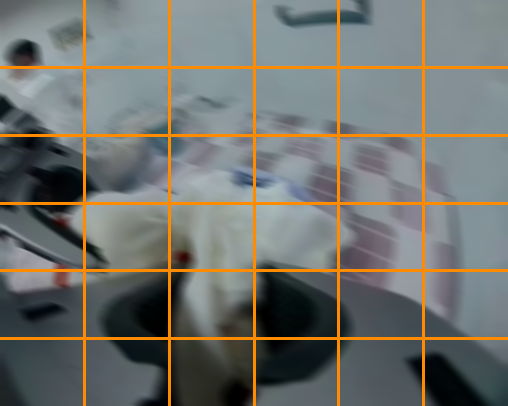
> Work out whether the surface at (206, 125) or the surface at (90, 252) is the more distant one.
the surface at (206, 125)
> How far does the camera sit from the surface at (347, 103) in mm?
311 millimeters
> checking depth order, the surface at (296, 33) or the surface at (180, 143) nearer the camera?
the surface at (296, 33)
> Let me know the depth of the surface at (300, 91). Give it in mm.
342 millimeters
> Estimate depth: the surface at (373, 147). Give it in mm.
291 millimeters
